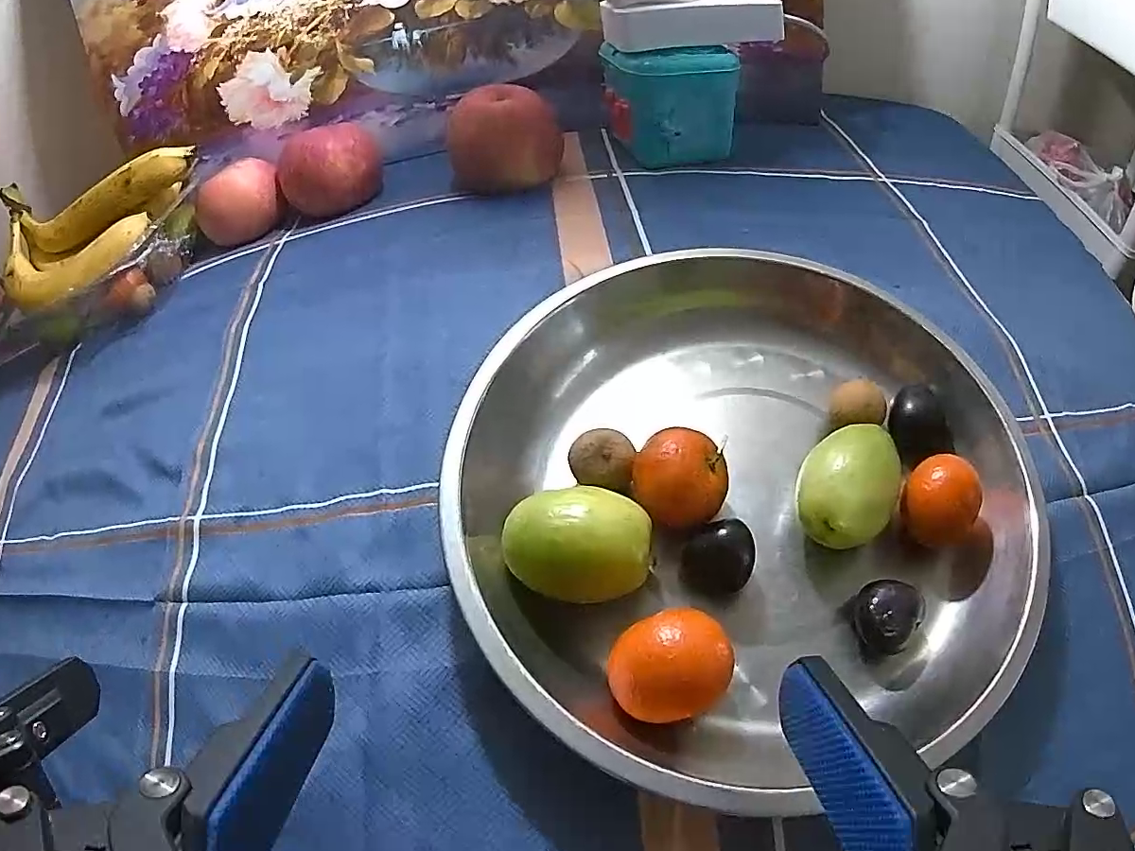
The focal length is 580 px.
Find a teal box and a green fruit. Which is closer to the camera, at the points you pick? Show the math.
Teal box: pixel (668, 101), depth: about 29.7 cm
Green fruit: pixel (579, 545), depth: about 18.2 cm
Compare the depths: 18.2 < 29.7
Answer: green fruit
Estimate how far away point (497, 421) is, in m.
0.222
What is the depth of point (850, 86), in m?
0.401
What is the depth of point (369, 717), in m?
0.193
